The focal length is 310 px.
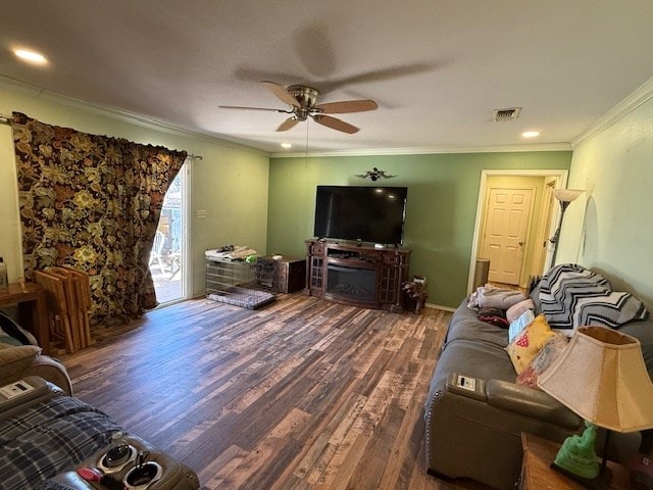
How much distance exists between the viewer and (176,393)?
7.64 feet

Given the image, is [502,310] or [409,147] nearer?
[502,310]

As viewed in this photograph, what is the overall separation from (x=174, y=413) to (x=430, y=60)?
9.26 ft

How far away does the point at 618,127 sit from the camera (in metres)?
2.56

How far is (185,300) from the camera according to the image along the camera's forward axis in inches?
175

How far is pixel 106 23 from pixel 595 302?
322 cm

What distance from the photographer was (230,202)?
16.3 ft

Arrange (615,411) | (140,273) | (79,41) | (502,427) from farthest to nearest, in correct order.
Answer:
(140,273) → (79,41) → (502,427) → (615,411)

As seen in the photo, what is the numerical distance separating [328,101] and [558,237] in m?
3.27

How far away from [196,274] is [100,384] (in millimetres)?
2287

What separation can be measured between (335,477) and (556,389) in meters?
1.22

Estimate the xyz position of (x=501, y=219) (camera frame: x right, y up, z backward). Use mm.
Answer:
(3448, 493, -6102)

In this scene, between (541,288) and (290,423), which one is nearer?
(290,423)

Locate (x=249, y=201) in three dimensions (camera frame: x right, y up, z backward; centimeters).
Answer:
(-134, 75, -538)

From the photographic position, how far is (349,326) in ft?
12.6

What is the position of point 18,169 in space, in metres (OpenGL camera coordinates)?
(-2.66, 0.65, -2.68)

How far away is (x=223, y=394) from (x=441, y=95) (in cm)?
285

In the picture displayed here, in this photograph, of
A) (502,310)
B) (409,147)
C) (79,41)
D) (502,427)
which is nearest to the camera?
(502,427)

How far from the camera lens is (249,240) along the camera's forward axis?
18.1 feet

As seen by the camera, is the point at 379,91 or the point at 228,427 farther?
the point at 379,91

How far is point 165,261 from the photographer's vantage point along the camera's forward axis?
14.5 feet

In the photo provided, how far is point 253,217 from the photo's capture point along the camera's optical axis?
218 inches

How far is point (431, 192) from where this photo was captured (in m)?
4.57
